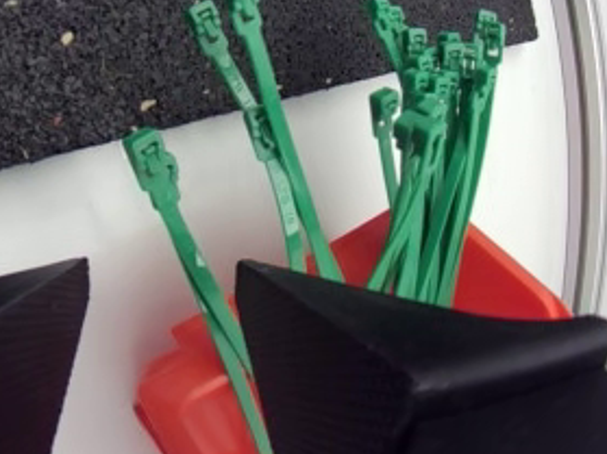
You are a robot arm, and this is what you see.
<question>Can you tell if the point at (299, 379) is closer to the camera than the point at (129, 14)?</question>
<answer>yes</answer>
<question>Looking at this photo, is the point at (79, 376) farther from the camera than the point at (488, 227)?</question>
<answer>no</answer>
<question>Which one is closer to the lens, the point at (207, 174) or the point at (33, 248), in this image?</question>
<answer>point at (33, 248)</answer>
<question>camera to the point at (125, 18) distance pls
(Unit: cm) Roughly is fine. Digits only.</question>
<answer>16</answer>
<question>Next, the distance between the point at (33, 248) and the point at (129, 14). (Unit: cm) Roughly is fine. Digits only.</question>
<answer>9</answer>
